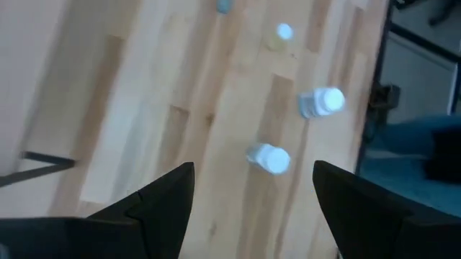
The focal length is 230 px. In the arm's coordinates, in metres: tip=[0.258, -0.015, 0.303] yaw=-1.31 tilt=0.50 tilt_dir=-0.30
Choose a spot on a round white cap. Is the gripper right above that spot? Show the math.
Round white cap: pixel (276, 162)
Going straight down, the gripper lands at: (190, 154)
Error right in the image ≈ 0.124 m
Error up in the image ≈ -0.012 m
Image right, in the arm's axes = (cos(yaw), sin(yaw)) = (cos(-1.31), sin(-1.31)) = (0.258, -0.966)
Image up, in the arm's axes = (-sin(yaw), cos(yaw)) = (0.966, 0.258)
Move = error right * image right + error up * image up = 0.124 * (0.258, -0.966) + (-0.012) * (0.966, 0.258) = (0.020, -0.123) m
Target = tip + move = (0.258, -0.015) + (0.020, -0.123) = (0.278, -0.138) m
Distance to move = sqrt(0.020^2 + (-0.123)^2) = 0.125 m
Lined up (within 0.02 m)? 0.125 >= 0.02, so no
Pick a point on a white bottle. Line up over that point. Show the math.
White bottle: pixel (320, 103)
Going straight down, the gripper lands at: (190, 154)
Error right in the image ≈ 0.216 m
Error up in the image ≈ 0.088 m
Image right, in the arm's axes = (cos(yaw), sin(yaw)) = (cos(-1.31), sin(-1.31)) = (0.258, -0.966)
Image up, in the arm's axes = (-sin(yaw), cos(yaw)) = (0.966, 0.258)
Move = error right * image right + error up * image up = 0.216 * (0.258, -0.966) + 0.088 * (0.966, 0.258) = (0.141, -0.186) m
Target = tip + move = (0.258, -0.015) + (0.141, -0.186) = (0.399, -0.201) m
Distance to move = sqrt(0.141^2 + (-0.186)^2) = 0.233 m
Lined up already (within 0.02 m)? 0.233 >= 0.02, so no
